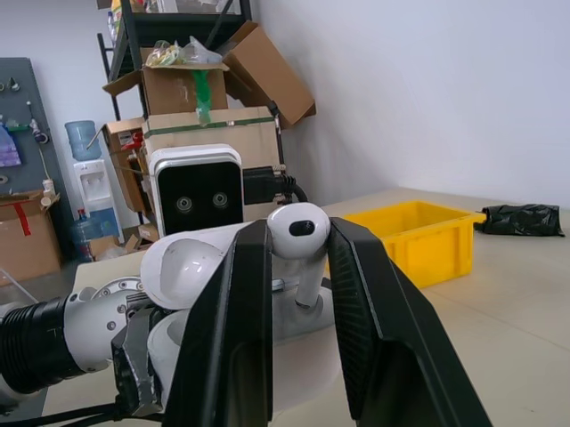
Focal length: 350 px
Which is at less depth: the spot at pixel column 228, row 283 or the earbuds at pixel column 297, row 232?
the spot at pixel column 228, row 283
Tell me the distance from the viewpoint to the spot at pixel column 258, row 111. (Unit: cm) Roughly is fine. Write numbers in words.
one hundred fifteen centimetres
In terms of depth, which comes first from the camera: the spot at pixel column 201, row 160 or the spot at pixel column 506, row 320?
the spot at pixel column 201, row 160
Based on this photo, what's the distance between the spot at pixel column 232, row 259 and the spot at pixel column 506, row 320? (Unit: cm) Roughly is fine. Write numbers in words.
thirty-seven centimetres
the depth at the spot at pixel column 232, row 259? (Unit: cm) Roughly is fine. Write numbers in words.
seven centimetres
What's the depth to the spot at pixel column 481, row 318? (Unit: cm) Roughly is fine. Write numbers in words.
thirty-five centimetres
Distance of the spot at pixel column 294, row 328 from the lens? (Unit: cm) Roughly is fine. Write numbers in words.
ten centimetres
